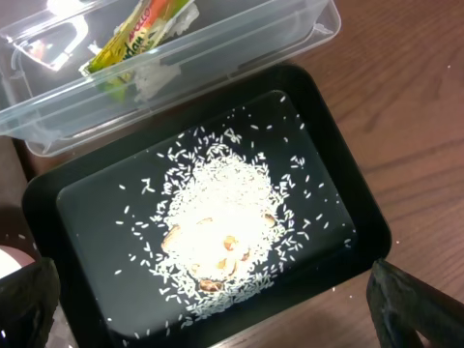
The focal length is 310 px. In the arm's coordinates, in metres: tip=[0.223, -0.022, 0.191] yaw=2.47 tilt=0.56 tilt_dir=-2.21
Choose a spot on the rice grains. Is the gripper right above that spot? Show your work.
Rice grains: pixel (217, 227)
Where the gripper would land: (213, 237)
Offset right in the image ≈ 0.003 m
Offset up in the image ≈ 0.009 m
Image right, in the arm's axes = (cos(yaw), sin(yaw)) = (cos(2.47), sin(2.47)) = (-0.783, 0.622)
Image up, in the arm's axes = (-sin(yaw), cos(yaw)) = (-0.622, -0.783)
Move = offset right · image right + offset up · image up = 0.003 · (-0.783, 0.622) + 0.009 · (-0.622, -0.783) = (-0.008, -0.005) m
Target = tip + move = (0.223, -0.022) + (-0.008, -0.005) = (0.215, -0.027) m
Length of the move = √((-0.008)² + (-0.005)²) = 0.009 m
Lined up (within 0.02 m)? 0.009 < 0.02, so yes
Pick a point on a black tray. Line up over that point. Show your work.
Black tray: pixel (357, 207)
Where the gripper would land: (213, 237)
Offset right in the image ≈ 0.128 m
Offset up in the image ≈ 0.029 m
Image right, in the arm's axes = (cos(yaw), sin(yaw)) = (cos(2.47), sin(2.47)) = (-0.783, 0.622)
Image up, in the arm's axes = (-sin(yaw), cos(yaw)) = (-0.622, -0.783)
Move = offset right · image right + offset up · image up = 0.128 · (-0.783, 0.622) + 0.029 · (-0.622, -0.783) = (-0.118, 0.057) m
Target = tip + move = (0.223, -0.022) + (-0.118, 0.057) = (0.105, 0.035) m
Length of the move = √((-0.118)² + 0.057²) = 0.131 m
Lined up before the move (within 0.02 m)? 0.131 ≥ 0.02, so no
